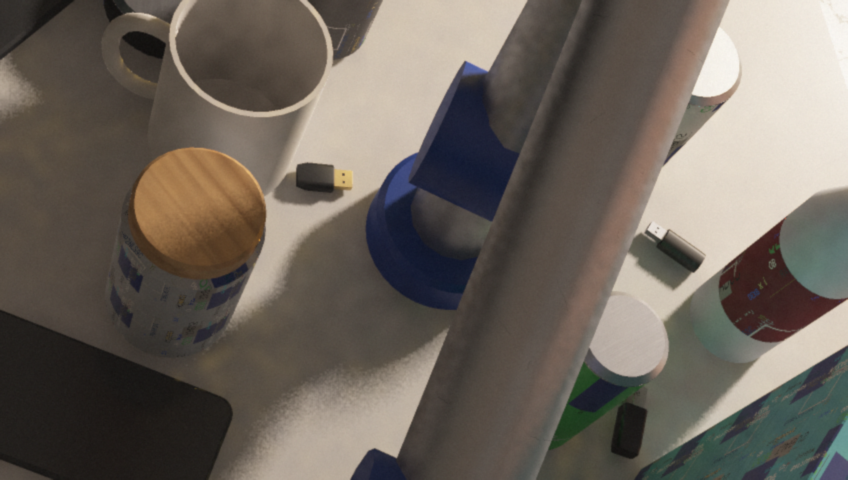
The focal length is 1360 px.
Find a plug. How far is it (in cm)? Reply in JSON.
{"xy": [676, 247], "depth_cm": 88.9}
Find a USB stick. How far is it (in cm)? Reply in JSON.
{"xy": [322, 178], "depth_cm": 83.8}
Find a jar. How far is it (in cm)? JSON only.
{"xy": [184, 251], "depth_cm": 66.3}
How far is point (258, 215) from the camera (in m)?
0.682
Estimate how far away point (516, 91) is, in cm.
69.5
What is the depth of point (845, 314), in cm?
92.1
